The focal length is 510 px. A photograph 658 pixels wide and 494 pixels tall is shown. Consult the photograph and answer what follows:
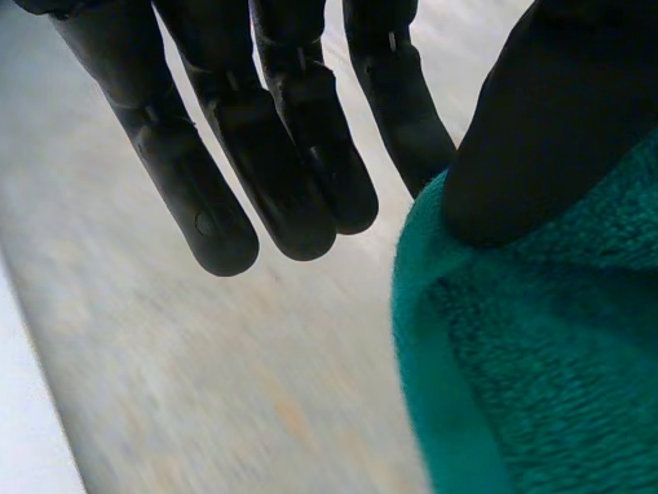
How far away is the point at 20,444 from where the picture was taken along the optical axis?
56.8 cm

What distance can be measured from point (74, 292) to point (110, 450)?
23.4cm

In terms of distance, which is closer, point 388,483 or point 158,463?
point 388,483

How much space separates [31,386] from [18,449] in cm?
8.9

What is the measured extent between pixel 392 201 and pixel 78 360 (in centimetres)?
43.9

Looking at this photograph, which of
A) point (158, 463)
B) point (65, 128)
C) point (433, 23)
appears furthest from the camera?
point (65, 128)

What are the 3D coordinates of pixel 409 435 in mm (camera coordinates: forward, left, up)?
(459, -74, -173)

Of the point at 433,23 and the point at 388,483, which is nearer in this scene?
the point at 388,483

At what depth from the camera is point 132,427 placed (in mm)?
576

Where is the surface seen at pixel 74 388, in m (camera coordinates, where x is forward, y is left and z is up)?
(0.632, 0.311, -0.174)

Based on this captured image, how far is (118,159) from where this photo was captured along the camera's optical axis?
0.804m

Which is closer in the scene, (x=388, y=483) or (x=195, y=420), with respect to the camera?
(x=388, y=483)

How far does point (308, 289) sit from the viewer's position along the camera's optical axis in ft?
1.886

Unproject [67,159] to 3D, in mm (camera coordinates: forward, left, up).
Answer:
(849, 422, 141)

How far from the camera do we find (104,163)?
81.1 cm

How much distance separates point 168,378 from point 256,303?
0.433 feet

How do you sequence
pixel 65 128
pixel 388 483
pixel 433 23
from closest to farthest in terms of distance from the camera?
pixel 388 483 → pixel 433 23 → pixel 65 128

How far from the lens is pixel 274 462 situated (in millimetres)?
497

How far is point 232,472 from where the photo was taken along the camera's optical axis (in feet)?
1.672

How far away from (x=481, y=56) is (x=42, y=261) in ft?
2.207

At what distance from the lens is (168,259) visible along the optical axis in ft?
2.199

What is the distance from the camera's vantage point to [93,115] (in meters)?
0.884

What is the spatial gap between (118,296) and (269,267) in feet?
0.711
